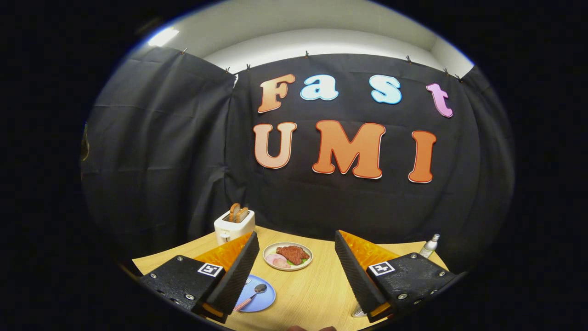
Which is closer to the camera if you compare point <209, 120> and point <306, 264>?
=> Point <306, 264>
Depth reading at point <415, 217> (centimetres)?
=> 60.7 centimetres
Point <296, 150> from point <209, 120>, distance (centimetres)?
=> 68.0 centimetres
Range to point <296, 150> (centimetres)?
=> 83.4 centimetres
